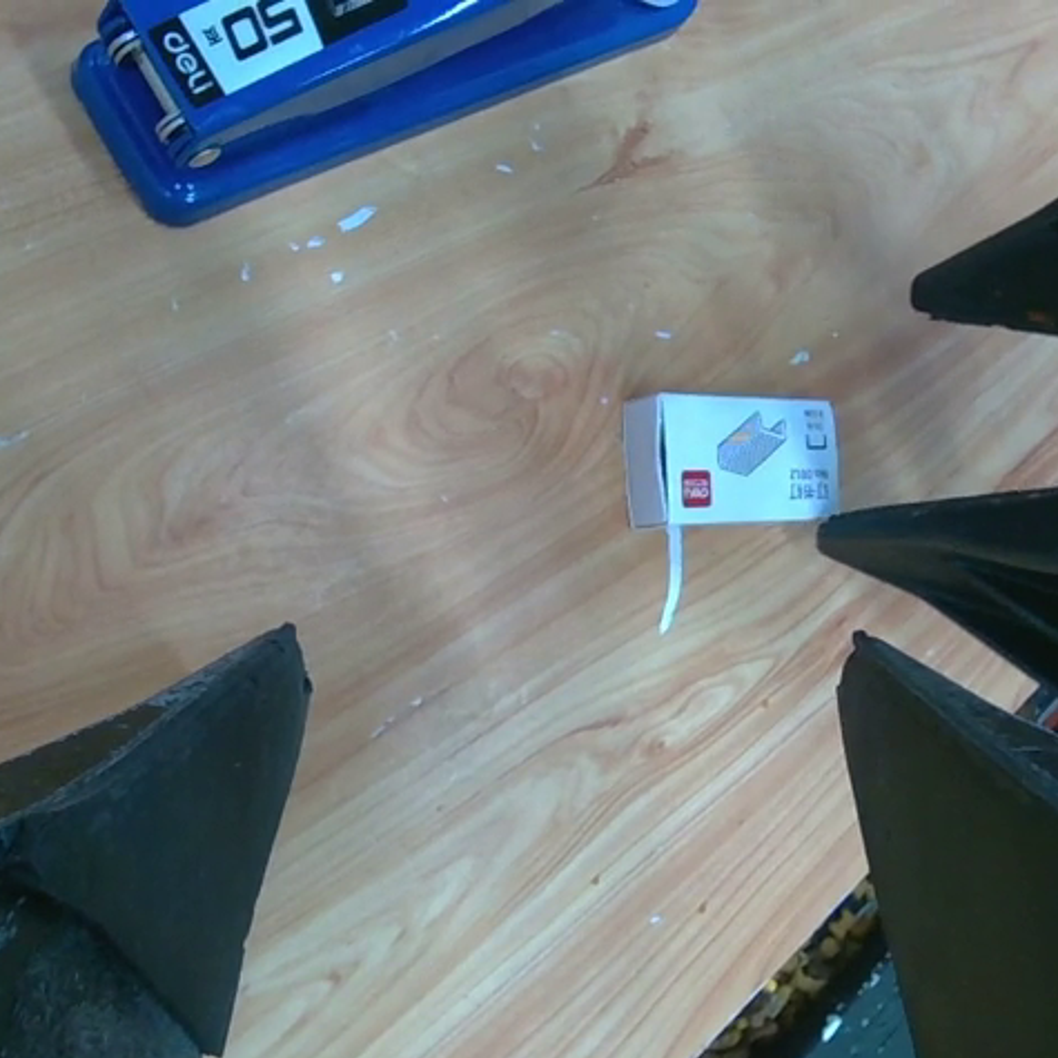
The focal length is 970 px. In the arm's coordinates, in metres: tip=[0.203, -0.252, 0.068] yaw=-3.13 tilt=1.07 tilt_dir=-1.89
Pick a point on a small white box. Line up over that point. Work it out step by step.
Small white box: at (731, 457)
Spot straight below the gripper: (423, 648)
Offset right in the picture ≈ 0.069 m
Offset up in the picture ≈ 0.045 m
Picture right, in the arm's axes = (cos(yaw), sin(yaw)) = (cos(-3.13), sin(-3.13)) = (-1.000, -0.012)
Picture up, in the arm's axes = (-sin(yaw), cos(yaw)) = (0.012, -1.000)
Move = offset right × picture right + offset up × picture up = 0.069 × (-1.000, -0.012) + 0.045 × (0.012, -1.000) = (-0.068, -0.046) m
Goal = tip + move = (0.203, -0.252) + (-0.068, -0.046) = (0.135, -0.298) m
Length of the move = √((-0.068)² + (-0.046)²) = 0.082 m
Lined up to begin with (within 0.02 m)? 0.082 ≥ 0.02, so no
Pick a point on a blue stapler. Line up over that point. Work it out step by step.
Blue stapler: at (239, 90)
Spot straight below the gripper: (423, 648)
Offset right in the picture ≈ -0.049 m
Offset up in the picture ≈ 0.088 m
Picture right, in the arm's axes = (cos(yaw), sin(yaw)) = (cos(-3.13), sin(-3.13)) = (-1.000, -0.012)
Picture up, in the arm's axes = (-sin(yaw), cos(yaw)) = (0.012, -1.000)
Move = offset right × picture right + offset up × picture up = -0.049 × (-1.000, -0.012) + 0.088 × (0.012, -1.000) = (0.050, -0.087) m
Goal = tip + move = (0.203, -0.252) + (0.050, -0.087) = (0.253, -0.339) m
Length of the move = √(0.050² + (-0.087)²) = 0.100 m
Lined up to begin with (within 0.02 m)? 0.100 ≥ 0.02, so no
